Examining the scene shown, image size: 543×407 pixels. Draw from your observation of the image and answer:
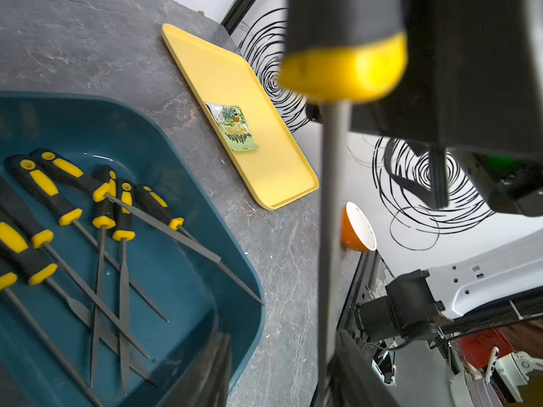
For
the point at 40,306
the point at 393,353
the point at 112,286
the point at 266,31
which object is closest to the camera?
the point at 40,306

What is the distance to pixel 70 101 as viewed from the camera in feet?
0.70

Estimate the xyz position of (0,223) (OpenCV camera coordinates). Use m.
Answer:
(-0.186, 0.013, 0.178)

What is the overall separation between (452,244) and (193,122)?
689 millimetres

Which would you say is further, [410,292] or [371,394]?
[410,292]

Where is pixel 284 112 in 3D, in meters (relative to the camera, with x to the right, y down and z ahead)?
(0.041, -0.263, 0.767)

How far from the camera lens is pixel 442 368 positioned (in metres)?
0.66

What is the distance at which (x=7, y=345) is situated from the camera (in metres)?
0.12

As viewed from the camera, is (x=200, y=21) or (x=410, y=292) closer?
(x=410, y=292)

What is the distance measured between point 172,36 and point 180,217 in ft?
1.24

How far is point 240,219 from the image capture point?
1.253 feet

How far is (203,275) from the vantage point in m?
0.28

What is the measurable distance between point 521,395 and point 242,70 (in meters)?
1.55

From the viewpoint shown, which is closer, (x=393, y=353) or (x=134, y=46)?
(x=134, y=46)

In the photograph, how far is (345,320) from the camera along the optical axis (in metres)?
0.45

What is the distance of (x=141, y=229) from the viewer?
260 millimetres

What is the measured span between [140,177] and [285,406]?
0.29 m

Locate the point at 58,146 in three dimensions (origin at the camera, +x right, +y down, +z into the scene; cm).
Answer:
(-19.4, -4.9, 23.4)

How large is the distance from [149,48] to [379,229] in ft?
2.22

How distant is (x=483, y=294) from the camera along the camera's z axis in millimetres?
338

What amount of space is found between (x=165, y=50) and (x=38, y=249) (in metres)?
0.39

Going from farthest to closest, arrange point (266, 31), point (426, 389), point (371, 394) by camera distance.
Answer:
1. point (266, 31)
2. point (426, 389)
3. point (371, 394)

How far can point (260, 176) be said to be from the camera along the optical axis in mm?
467
